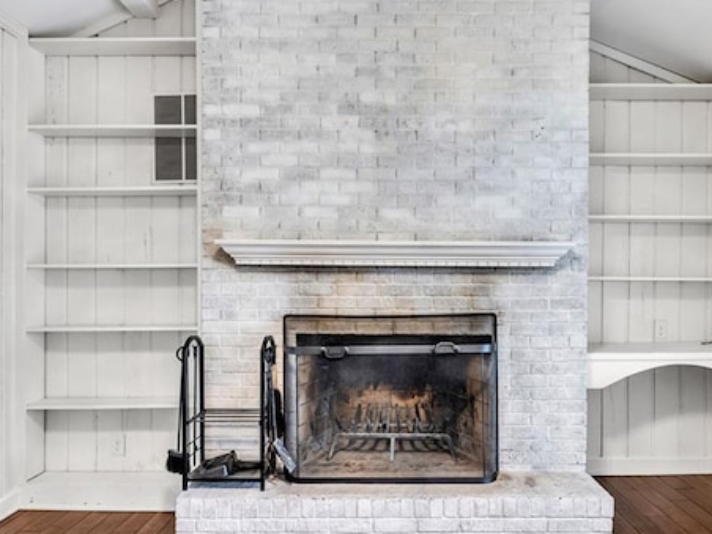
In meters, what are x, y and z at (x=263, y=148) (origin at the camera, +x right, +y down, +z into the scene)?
(-0.45, -0.58, 3.15)

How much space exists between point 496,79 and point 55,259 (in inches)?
102

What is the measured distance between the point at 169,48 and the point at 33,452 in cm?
231

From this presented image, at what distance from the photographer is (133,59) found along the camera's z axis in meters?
3.64

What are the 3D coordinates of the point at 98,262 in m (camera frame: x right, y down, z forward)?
(-1.44, -0.02, 3.62)

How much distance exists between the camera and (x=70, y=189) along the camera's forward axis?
3389 millimetres

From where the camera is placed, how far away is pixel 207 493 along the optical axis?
2845mm

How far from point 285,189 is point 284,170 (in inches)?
3.7

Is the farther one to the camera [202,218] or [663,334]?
[663,334]

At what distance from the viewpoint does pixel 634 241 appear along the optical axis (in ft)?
12.5

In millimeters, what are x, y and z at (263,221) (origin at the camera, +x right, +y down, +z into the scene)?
(-451, -222, 3142)

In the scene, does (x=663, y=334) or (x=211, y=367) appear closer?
(x=211, y=367)

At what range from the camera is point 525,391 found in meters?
3.08

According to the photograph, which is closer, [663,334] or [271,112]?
[271,112]

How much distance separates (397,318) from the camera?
309 centimetres

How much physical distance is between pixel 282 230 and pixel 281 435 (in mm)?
991

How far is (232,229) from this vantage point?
3.15 meters

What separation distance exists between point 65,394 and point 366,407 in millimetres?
1756

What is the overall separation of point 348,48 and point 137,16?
4.28 ft

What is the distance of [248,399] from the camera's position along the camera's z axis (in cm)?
311

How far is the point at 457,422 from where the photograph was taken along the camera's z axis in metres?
3.10
